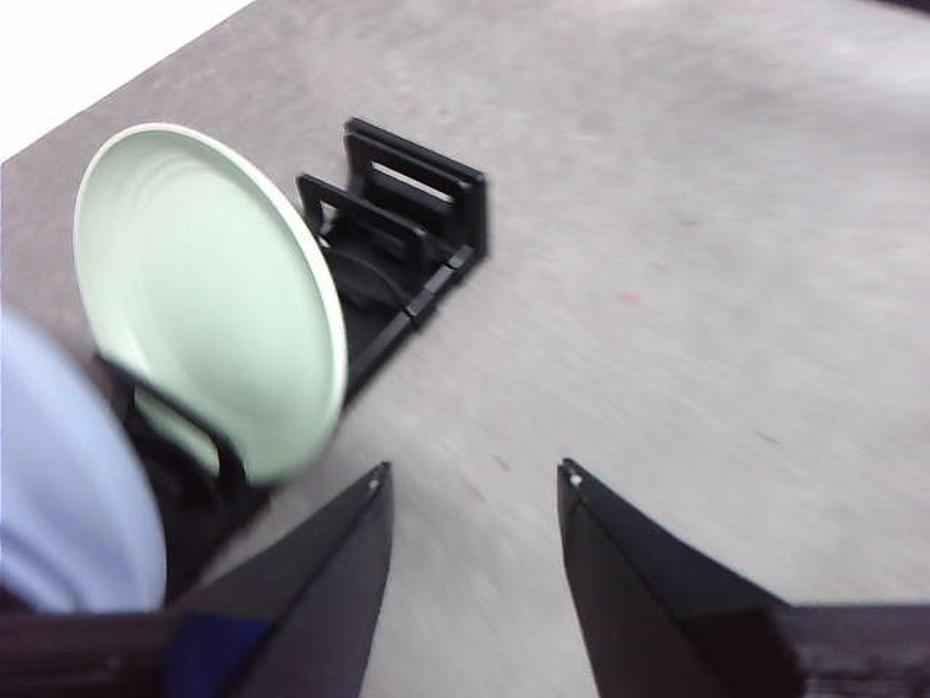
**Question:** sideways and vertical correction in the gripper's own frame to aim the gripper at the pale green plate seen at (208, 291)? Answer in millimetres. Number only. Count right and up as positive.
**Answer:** -151, -28

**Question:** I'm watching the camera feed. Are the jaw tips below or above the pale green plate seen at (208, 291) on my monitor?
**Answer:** below

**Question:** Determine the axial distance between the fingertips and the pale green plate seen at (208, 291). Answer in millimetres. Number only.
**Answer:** 246

